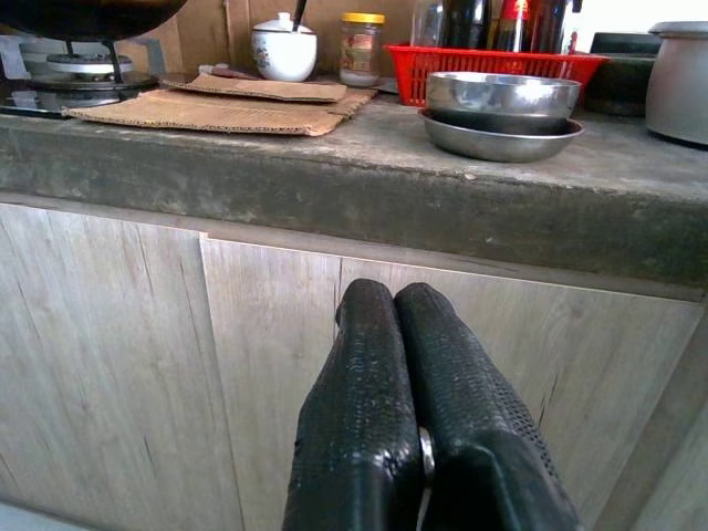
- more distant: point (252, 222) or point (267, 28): point (267, 28)
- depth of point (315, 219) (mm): 424
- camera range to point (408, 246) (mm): 416
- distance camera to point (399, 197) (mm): 395
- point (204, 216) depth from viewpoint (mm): 452
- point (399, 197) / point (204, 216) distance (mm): 200
